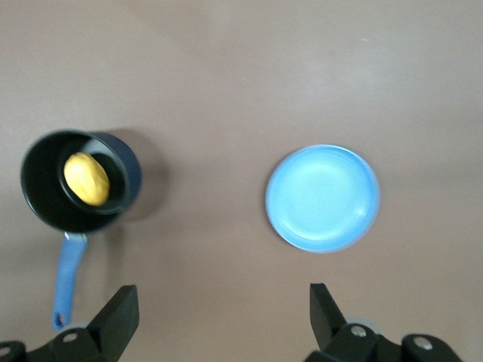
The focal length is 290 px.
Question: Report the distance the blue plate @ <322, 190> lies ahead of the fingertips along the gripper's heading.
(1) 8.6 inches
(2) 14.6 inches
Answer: (2) 14.6 inches

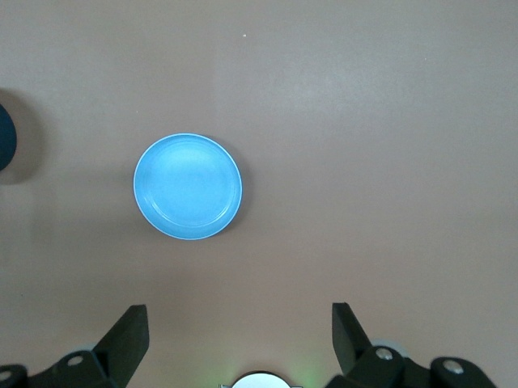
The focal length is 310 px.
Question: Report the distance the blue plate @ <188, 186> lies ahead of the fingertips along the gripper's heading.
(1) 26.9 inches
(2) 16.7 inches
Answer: (2) 16.7 inches

